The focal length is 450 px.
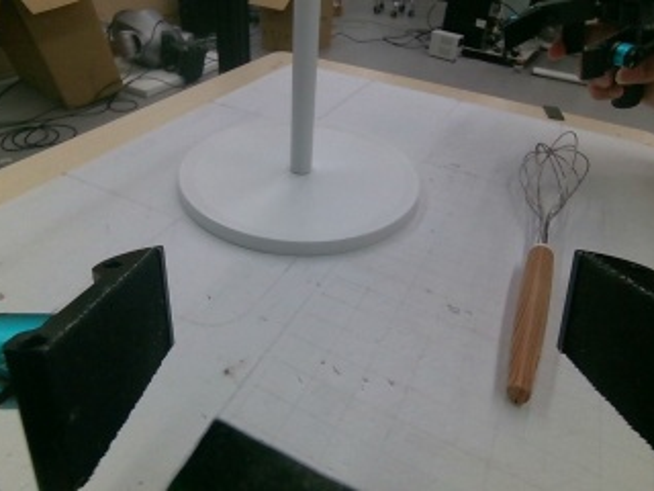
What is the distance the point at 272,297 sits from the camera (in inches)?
11.23

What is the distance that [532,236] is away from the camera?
0.360 meters

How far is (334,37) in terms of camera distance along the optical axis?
3.246 meters

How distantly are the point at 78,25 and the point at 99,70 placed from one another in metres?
0.197

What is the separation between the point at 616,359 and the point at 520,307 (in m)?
0.202

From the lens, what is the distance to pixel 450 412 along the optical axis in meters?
0.230

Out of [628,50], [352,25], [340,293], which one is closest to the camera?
[340,293]

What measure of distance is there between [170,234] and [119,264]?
259mm

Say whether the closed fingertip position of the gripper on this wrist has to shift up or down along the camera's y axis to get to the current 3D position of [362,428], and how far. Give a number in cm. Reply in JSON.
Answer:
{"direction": "down", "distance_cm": 8.3}

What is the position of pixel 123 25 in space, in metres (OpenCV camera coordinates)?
(-1.006, -1.087, 2.167)

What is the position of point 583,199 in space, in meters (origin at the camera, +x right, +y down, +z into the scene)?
(0.237, -0.043, 0.411)

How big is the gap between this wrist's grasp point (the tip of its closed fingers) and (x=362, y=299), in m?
0.179

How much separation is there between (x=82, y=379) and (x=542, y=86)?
3116mm

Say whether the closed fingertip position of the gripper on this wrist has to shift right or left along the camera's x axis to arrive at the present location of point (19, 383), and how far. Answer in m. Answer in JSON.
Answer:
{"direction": "left", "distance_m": 0.048}

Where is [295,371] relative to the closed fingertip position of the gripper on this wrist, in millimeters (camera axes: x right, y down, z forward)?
(-26, 62, 130)

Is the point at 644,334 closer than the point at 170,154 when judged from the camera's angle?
Yes

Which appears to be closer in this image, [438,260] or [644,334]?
[644,334]

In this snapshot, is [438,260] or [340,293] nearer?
[340,293]

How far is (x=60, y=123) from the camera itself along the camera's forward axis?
71.51 inches

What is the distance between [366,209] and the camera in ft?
1.157

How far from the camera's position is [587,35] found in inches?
15.53

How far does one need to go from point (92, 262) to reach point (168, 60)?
2295 millimetres

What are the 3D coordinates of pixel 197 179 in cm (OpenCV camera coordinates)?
(-10.8, -5.5, 36.8)

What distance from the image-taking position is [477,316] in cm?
28.5

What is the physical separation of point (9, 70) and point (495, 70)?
9.186 feet

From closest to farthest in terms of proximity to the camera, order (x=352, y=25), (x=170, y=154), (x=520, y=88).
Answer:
(x=170, y=154) → (x=520, y=88) → (x=352, y=25)

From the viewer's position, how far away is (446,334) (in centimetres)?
27.1
